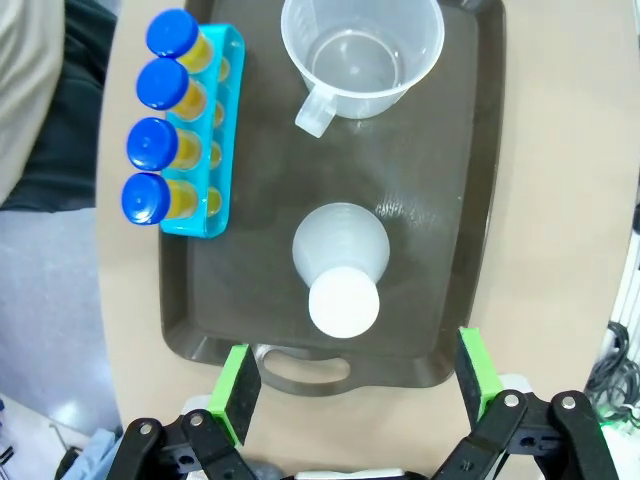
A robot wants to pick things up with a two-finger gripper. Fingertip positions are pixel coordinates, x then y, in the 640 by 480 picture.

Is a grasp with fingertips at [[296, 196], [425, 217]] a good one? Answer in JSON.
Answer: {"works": false, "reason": "misses"}

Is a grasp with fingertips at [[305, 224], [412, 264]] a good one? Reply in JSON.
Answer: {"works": false, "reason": "slips"}

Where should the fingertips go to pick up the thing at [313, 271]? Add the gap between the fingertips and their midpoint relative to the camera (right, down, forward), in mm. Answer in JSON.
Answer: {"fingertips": [[292, 271], [385, 257]], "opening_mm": 56, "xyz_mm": [9, 11, 215]}

